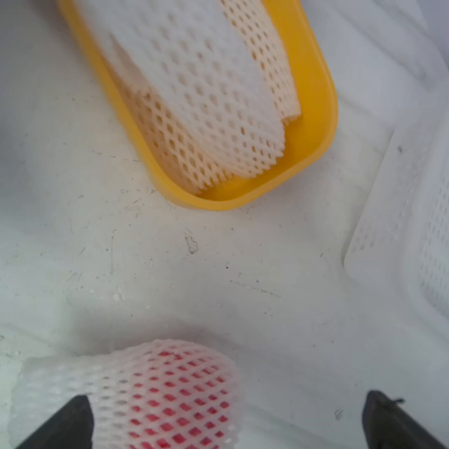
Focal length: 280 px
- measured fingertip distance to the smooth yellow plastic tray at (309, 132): 21.2 centimetres
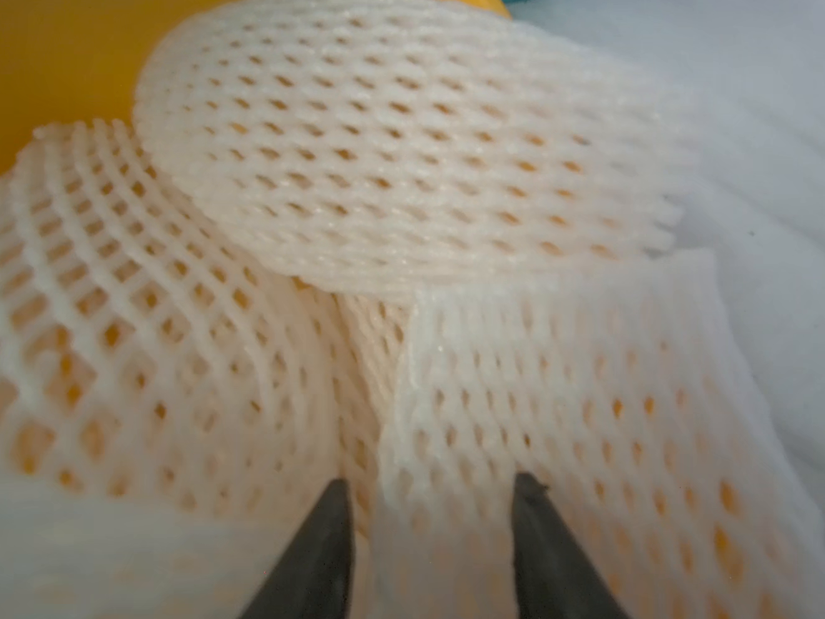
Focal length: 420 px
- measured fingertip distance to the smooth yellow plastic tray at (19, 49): 15.2 centimetres
